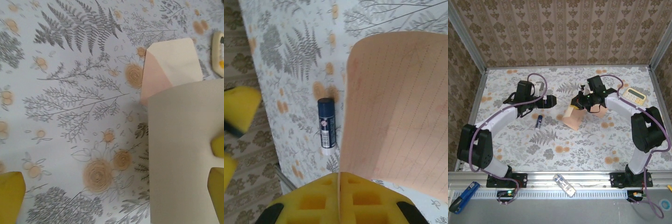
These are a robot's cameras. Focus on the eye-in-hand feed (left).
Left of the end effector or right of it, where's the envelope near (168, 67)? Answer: right
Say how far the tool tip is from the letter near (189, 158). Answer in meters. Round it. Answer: 0.10
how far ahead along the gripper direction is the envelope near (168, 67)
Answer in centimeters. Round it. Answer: 29
